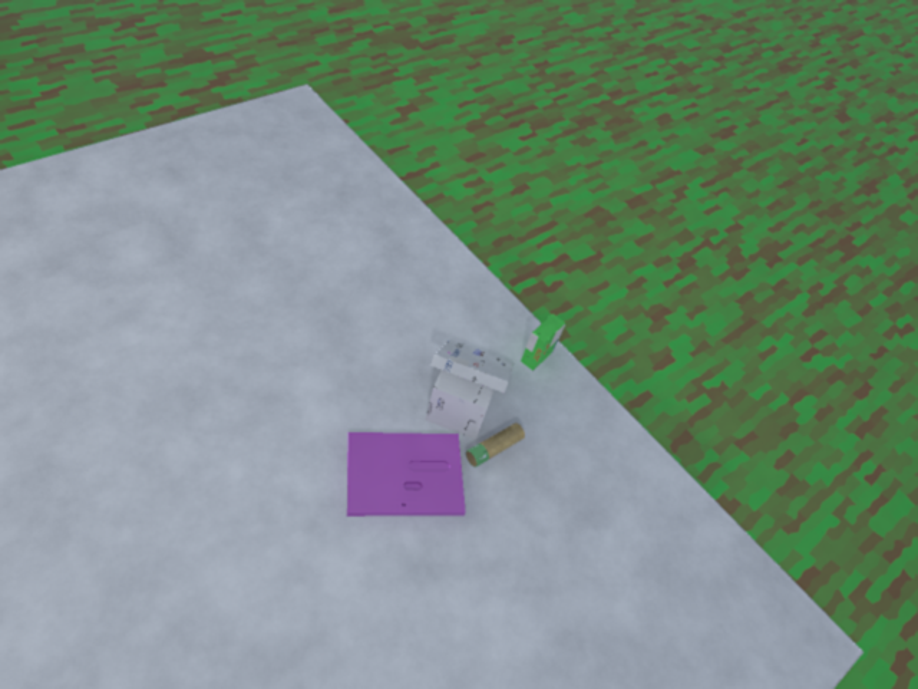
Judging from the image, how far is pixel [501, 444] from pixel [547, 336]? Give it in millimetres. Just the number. 142
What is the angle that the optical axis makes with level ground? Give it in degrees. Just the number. 51
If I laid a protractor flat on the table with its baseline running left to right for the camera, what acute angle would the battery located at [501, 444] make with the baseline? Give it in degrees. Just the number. 36
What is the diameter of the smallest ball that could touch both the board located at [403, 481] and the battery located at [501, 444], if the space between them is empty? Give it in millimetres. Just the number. 6
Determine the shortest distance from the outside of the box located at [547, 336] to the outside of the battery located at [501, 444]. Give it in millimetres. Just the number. 90
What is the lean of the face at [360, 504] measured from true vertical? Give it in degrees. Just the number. 88
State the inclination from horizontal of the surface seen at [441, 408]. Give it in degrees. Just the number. 90
